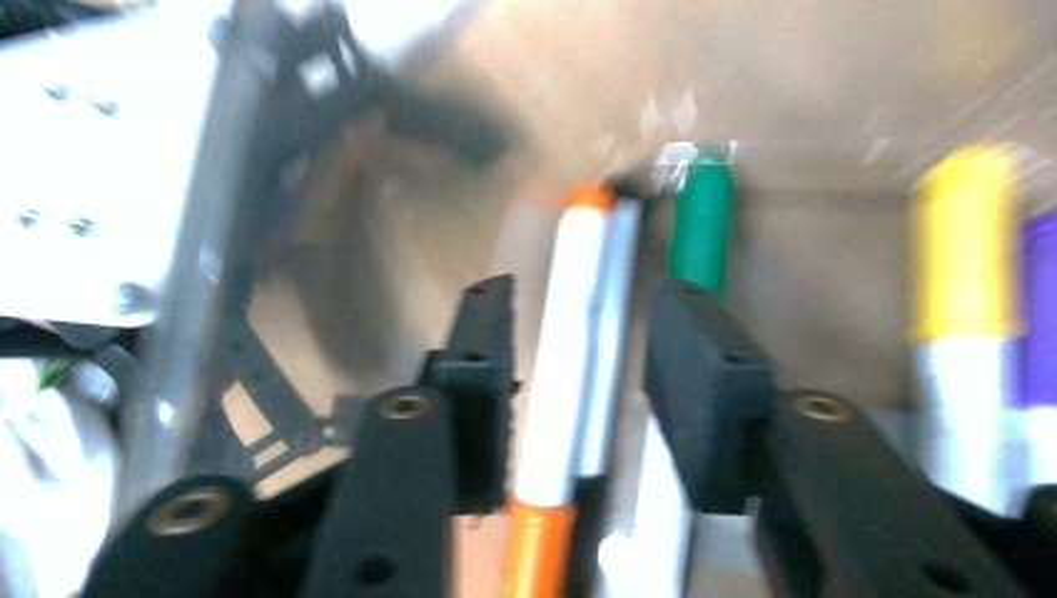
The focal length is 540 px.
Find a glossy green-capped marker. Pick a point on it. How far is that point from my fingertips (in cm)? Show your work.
Where the fingertips would meet: pixel (570, 330), depth ≈ 11.2 cm
Glossy green-capped marker: pixel (699, 247), depth ≈ 15.9 cm
Forward = object depth - fingertip depth = 15.9 - 11.2 = 4.7 cm
Right of the fingertips ≈ 4.2 cm
Down from the fingertips ≈ -2.1 cm
Total distance = √(forward² + right² + down²) = √(4.7² + 4.2² + (-2.1)²) = 6.6 cm
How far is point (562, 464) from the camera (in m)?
0.146
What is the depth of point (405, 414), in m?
0.071
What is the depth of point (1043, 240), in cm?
12.6
